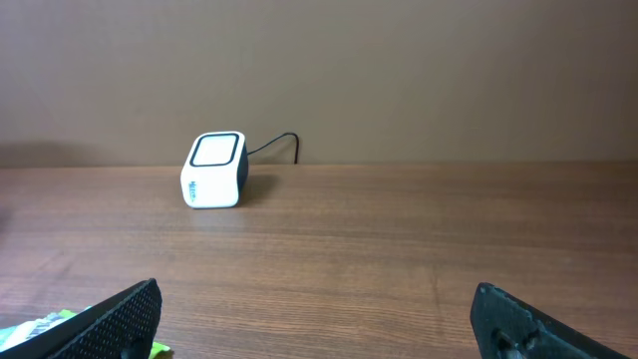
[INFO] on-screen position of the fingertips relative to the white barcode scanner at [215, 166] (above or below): below
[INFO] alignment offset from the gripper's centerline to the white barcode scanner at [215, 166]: left by 156 millimetres, down by 117 millimetres
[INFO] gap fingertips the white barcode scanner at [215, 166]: 432 millimetres
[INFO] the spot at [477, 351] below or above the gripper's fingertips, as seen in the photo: below
